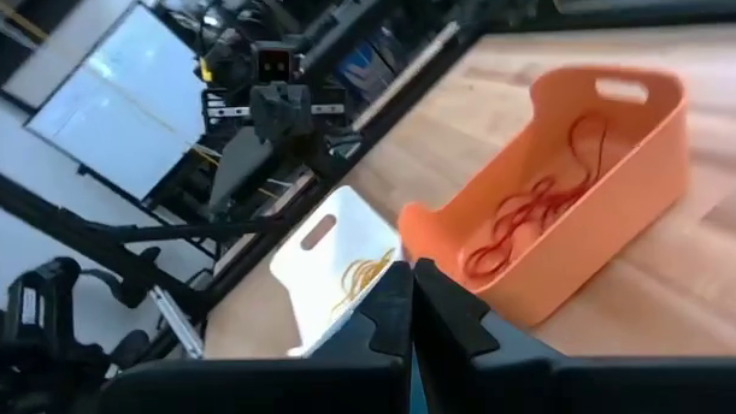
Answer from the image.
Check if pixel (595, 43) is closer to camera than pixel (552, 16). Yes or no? Yes.
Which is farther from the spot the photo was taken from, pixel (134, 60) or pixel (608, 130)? pixel (134, 60)
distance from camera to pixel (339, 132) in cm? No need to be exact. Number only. 78
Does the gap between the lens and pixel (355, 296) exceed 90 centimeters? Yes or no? No.
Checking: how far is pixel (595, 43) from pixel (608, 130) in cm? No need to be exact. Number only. 20
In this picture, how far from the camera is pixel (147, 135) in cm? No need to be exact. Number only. 295
